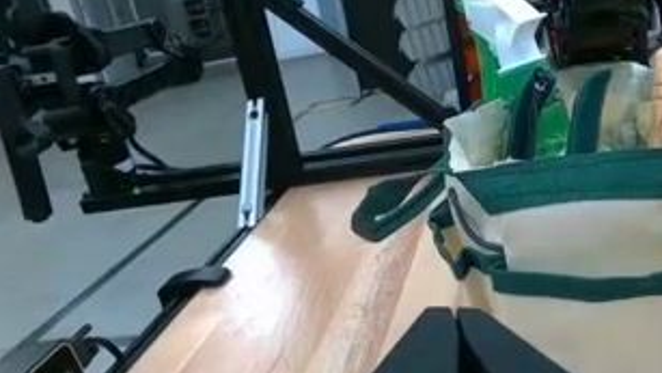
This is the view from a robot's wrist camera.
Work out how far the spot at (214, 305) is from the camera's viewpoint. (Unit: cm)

56.7 centimeters.

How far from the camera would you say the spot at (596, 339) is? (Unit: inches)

10.5 inches.

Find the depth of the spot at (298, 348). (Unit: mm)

471 millimeters.

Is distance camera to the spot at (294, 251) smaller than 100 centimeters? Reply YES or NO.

YES.

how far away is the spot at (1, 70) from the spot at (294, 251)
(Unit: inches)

14.2 inches.

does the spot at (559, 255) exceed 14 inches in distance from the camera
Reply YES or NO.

NO.

